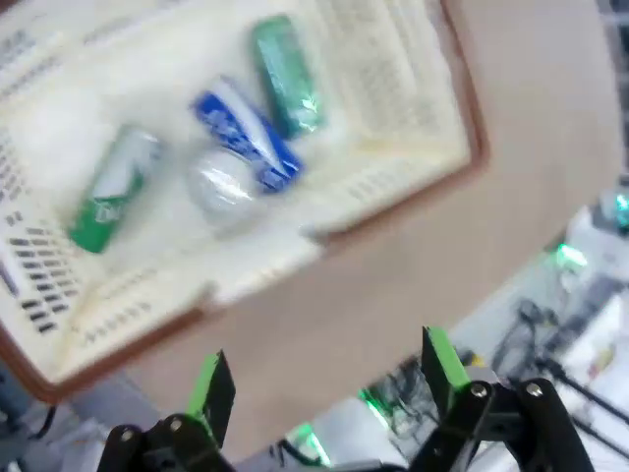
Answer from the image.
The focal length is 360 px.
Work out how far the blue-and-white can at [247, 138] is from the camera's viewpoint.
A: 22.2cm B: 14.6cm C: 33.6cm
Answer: C
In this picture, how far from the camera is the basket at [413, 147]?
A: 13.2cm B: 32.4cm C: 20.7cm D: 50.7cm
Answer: B
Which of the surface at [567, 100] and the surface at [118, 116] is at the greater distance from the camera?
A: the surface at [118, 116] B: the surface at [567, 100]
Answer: B
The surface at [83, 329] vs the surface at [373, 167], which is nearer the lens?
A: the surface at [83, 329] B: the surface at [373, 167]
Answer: A
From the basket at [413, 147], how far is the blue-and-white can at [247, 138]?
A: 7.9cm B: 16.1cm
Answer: B
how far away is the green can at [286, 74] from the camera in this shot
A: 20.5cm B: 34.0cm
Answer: B
